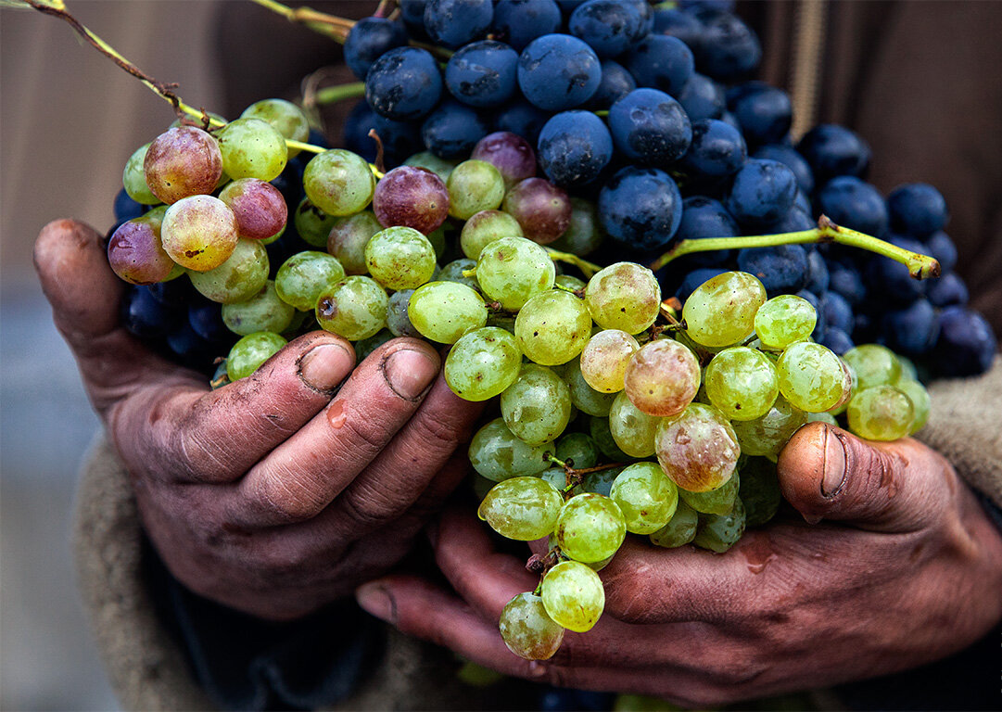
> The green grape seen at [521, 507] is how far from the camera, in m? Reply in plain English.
The green grape seen at [521, 507] is at a depth of 0.174 m.
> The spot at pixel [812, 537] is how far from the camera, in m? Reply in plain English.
The spot at pixel [812, 537] is at a depth of 0.210 m.
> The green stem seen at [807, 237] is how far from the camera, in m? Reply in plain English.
The green stem seen at [807, 237] is at a depth of 0.206 m.
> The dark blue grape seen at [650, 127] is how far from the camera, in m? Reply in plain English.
The dark blue grape seen at [650, 127] is at a depth of 0.201 m.
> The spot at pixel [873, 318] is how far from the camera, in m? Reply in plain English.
The spot at pixel [873, 318] is at a depth of 0.267 m.
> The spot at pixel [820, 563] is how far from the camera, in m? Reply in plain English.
The spot at pixel [820, 563] is at a depth of 0.211 m.
